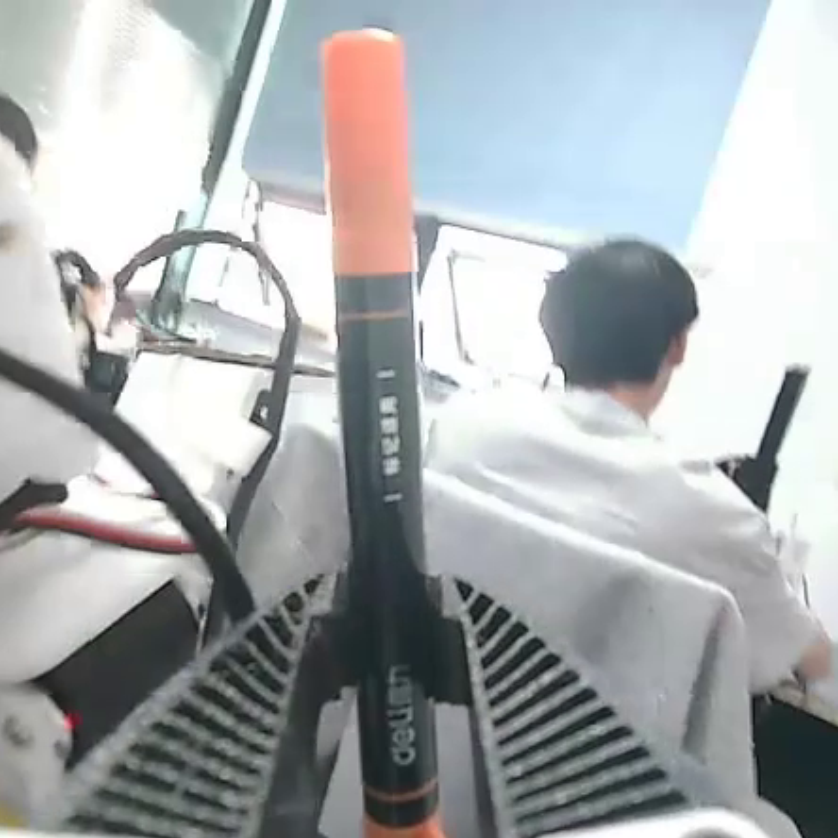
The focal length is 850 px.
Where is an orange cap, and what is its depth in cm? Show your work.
Location: (363, 61)
Opposite edges: (327, 155), (406, 150)
Apparent size = √((406 - 327)² + (155 - 150)²) = 79 px
Physical size ≈ 1.1 cm
Distance from the camera = focal length · physical size / apparent size = 850 · 1.1 / 79 = 11.8 cm
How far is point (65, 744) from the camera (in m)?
0.17
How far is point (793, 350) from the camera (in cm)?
181.7
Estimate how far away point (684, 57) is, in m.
2.01
